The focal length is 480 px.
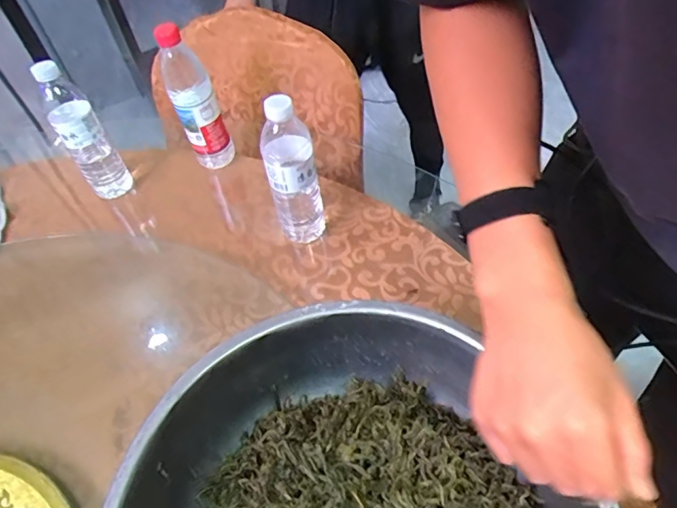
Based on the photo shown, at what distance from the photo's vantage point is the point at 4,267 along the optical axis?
0.689 m

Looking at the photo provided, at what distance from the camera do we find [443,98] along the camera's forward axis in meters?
0.357

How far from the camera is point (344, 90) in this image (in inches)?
30.93

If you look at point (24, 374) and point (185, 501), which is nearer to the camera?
point (185, 501)

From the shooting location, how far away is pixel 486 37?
0.328 m

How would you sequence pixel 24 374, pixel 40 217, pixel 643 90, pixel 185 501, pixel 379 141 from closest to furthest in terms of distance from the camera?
pixel 643 90
pixel 185 501
pixel 24 374
pixel 40 217
pixel 379 141

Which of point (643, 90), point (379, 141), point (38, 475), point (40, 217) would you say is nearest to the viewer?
point (643, 90)

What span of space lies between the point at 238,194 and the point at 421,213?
0.957 metres

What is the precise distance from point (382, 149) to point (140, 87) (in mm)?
1237

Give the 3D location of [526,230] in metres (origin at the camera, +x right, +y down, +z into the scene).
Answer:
(0.128, -0.016, 0.324)

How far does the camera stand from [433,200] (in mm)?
1585

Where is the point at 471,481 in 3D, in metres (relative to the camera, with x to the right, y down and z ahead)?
(0.113, 0.194, 0.406)

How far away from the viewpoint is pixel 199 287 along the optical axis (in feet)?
2.130

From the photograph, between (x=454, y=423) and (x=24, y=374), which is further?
(x=24, y=374)

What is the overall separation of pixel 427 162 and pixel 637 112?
124.7 cm

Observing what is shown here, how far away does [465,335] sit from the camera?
0.404 m

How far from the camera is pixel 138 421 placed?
1.821ft

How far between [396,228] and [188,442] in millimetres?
399

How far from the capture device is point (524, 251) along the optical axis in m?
0.320

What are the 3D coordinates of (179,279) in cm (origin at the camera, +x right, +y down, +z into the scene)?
(-22.0, 3.5, 65.9)

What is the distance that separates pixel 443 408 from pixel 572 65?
318 millimetres

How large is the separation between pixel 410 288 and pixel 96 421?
0.405m
